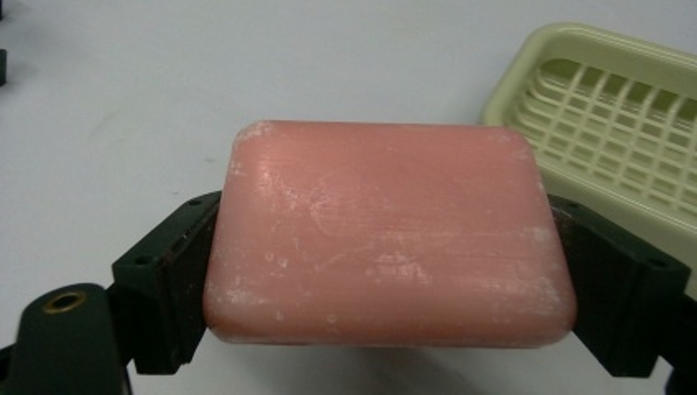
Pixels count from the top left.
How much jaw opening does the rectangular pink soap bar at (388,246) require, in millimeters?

Approximately 49 mm.

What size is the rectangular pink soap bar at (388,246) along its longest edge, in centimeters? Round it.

Approximately 7 cm.

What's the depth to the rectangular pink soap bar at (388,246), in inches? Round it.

Approximately 3 in.

